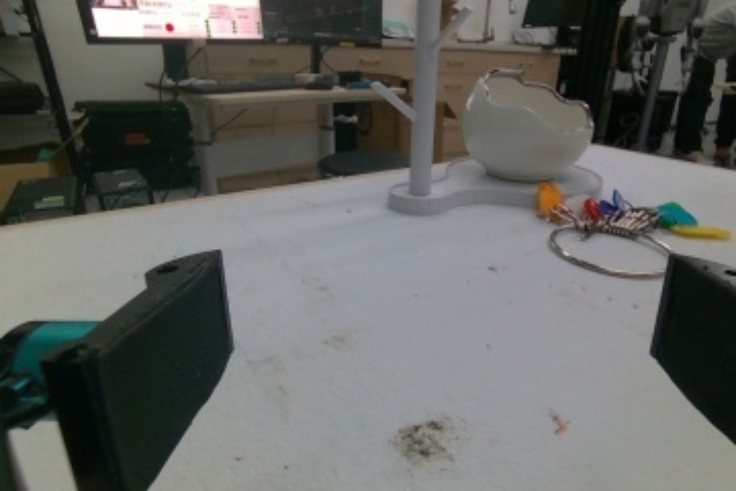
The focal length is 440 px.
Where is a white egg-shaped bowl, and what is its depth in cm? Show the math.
Position in the image: (528, 127)
Edge pixels: (467, 105), (577, 158)
Apparent size = √((577 − 467)² + (158 − 105)²) = 122 px
Physical size ≈ 12.2 cm
Distance from the camera = focal length × physical size / apparent size = 440 × 12.2 / 122 = 44.0 cm
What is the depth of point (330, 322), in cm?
22.8
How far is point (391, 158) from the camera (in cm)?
146.3
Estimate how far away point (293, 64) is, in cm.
228.5
